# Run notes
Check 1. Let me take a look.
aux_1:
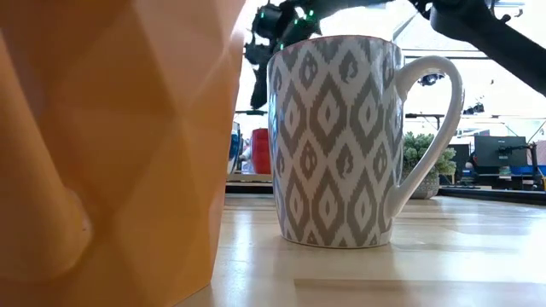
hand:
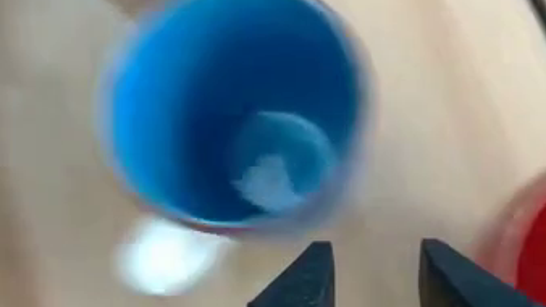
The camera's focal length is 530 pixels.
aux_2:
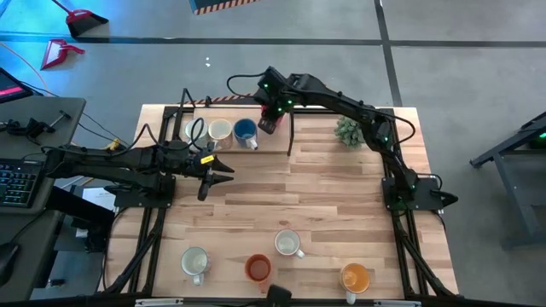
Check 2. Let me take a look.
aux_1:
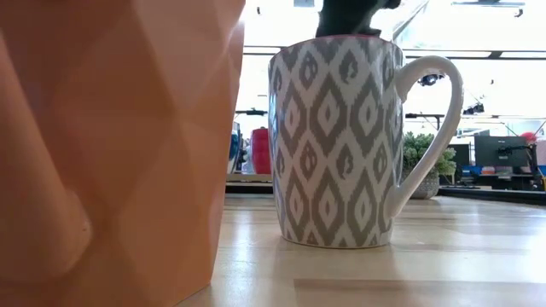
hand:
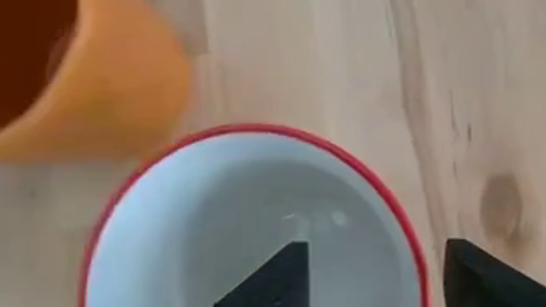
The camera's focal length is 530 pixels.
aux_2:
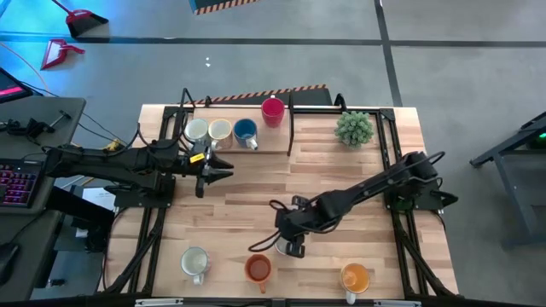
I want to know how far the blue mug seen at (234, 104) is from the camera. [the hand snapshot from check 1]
251 mm
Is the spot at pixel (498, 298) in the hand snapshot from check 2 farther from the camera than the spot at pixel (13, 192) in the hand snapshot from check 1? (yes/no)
No
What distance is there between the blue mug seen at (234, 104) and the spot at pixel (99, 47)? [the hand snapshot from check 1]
146 mm
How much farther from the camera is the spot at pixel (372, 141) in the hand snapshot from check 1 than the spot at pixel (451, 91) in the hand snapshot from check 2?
44 mm
